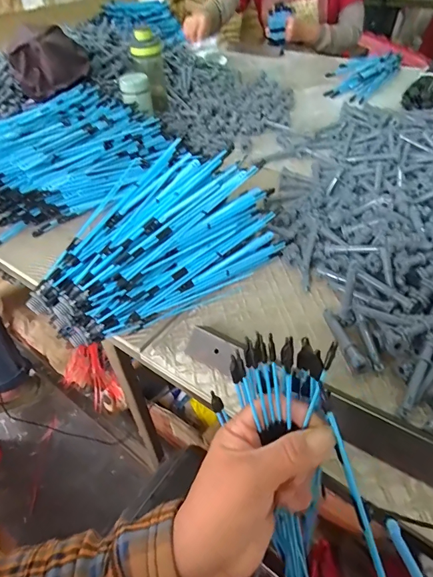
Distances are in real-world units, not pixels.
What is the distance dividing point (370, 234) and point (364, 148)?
1.038 feet

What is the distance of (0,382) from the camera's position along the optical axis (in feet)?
3.598

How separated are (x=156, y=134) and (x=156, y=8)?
3.448ft

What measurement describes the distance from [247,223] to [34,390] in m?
0.995

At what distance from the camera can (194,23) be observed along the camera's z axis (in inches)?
44.92

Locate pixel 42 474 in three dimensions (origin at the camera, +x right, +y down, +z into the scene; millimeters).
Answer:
(-517, 554, 1127)

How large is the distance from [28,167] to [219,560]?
638 mm

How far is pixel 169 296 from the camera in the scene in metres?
0.473

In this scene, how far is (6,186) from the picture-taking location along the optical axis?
2.071 feet

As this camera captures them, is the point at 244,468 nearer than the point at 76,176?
Yes

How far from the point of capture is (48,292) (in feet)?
1.461

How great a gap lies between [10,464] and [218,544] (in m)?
1.162

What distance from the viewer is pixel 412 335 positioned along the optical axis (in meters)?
0.407

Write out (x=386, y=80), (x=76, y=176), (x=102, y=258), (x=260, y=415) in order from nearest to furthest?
(x=260, y=415)
(x=102, y=258)
(x=76, y=176)
(x=386, y=80)

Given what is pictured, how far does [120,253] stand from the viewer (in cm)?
44.3

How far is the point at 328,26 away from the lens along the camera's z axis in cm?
135.5

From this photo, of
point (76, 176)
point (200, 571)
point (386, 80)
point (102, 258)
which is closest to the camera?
point (200, 571)

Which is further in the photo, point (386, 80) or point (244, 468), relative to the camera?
point (386, 80)

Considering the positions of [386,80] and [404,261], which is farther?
[386,80]

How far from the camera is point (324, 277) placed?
20.66 inches

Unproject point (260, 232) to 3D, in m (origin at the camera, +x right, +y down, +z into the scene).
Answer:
(0.064, -0.080, 0.545)

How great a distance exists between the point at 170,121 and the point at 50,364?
84.9 cm

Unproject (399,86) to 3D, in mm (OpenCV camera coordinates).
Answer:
(526, -581, 1088)
